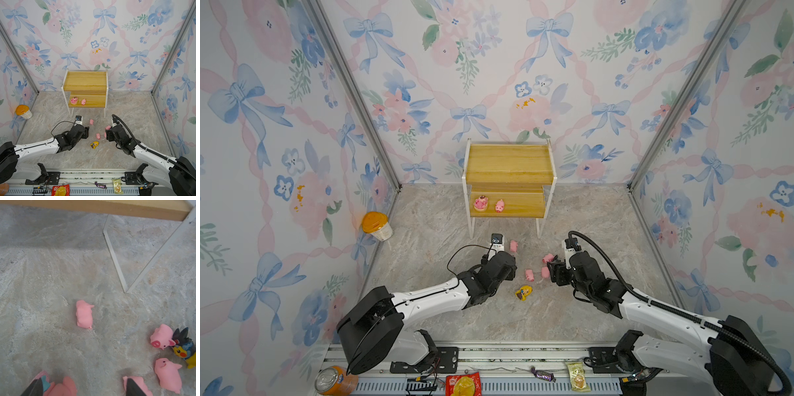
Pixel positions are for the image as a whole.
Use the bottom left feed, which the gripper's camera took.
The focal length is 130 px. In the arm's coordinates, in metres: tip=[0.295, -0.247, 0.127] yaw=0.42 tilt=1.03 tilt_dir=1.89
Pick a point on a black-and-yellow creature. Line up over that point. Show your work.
Black-and-yellow creature: at (190, 352)
Where the gripper would land: (71, 388)
Error right in the image ~ 0.190 m
Error up in the image ~ 0.050 m
Image right, in the arm's axes = (cos(yaw), sin(yaw)) = (cos(0.42), sin(0.42)) = (0.913, 0.408)
Image up, in the arm's axes = (-sin(yaw), cos(yaw)) = (-0.408, 0.913)
Move = error right * image right + error up * image up = 0.190 * (0.913, 0.408) + 0.050 * (-0.408, 0.913) = (0.153, 0.123) m
New position = tip + move = (0.295, -0.247) + (0.153, 0.123) = (0.448, -0.124) m
Length of the move = sqrt(0.153**2 + 0.123**2) = 0.196 m
Lined up already (within 0.02 m)? 0.196 >= 0.02, so no
